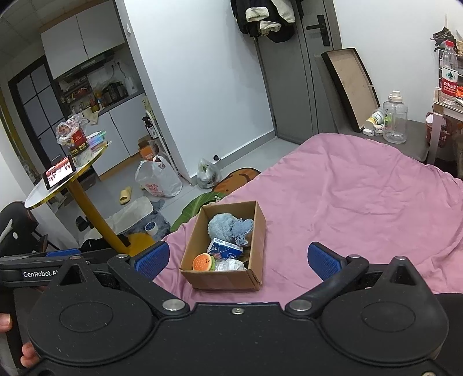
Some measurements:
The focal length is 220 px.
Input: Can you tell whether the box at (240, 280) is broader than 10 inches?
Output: no
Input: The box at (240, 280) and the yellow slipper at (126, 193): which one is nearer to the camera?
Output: the box
